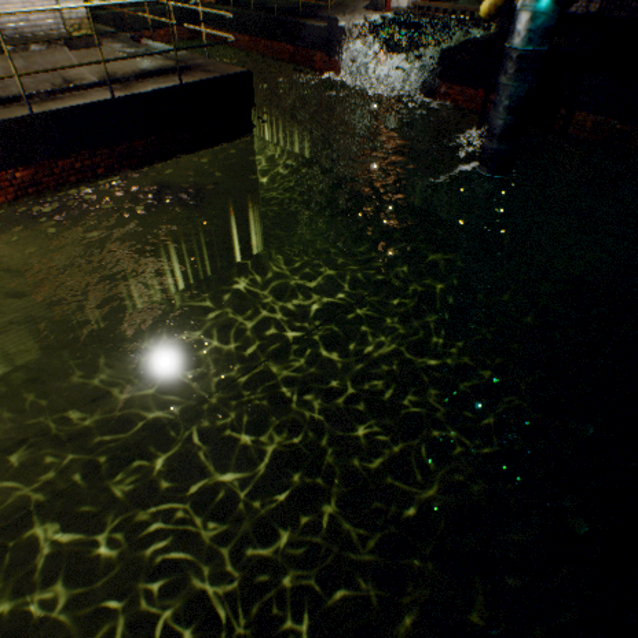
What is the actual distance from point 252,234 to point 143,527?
6511 mm

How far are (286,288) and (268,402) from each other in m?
3.19

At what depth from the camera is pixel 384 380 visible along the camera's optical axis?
960 cm

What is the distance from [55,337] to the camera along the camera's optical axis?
28.4 ft

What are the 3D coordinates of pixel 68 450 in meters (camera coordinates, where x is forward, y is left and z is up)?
(8.06, 4.46, -2.31)

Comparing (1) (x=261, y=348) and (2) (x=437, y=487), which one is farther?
(1) (x=261, y=348)

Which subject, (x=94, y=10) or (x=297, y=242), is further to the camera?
(x=94, y=10)

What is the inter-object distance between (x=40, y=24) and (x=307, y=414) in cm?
875

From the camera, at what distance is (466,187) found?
10156 millimetres

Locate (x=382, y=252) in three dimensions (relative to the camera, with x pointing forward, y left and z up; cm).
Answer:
(1255, -185, 195)

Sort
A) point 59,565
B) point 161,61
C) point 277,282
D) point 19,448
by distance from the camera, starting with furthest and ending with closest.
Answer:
1. point 277,282
2. point 161,61
3. point 19,448
4. point 59,565

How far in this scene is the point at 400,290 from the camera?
11531mm

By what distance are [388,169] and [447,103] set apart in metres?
3.01

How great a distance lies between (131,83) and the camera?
7.77 m

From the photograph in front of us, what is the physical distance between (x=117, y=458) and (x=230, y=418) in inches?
81.3

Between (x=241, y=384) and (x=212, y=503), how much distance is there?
2.39 m

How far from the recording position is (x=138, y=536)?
7.32 meters

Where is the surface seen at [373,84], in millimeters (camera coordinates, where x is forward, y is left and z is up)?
(11997, -1542, 6658)

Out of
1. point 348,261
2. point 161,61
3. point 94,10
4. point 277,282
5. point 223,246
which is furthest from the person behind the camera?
point 94,10

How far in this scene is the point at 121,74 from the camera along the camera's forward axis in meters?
7.77

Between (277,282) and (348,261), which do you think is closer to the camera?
(277,282)

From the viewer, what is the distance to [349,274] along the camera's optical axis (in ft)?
38.5

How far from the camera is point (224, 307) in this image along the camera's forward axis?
10365 millimetres
